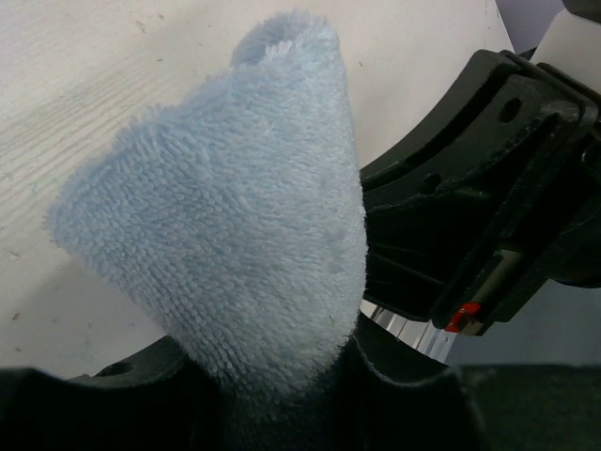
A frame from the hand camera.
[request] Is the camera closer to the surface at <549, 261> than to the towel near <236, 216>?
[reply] Nope.
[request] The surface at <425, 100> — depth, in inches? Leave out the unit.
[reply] 15.0
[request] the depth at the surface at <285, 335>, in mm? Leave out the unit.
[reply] 73
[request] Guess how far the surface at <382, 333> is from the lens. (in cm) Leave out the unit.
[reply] 9.4
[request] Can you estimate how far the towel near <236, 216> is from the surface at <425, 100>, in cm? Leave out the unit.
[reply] 36.9
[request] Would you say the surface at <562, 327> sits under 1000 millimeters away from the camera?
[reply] Yep.
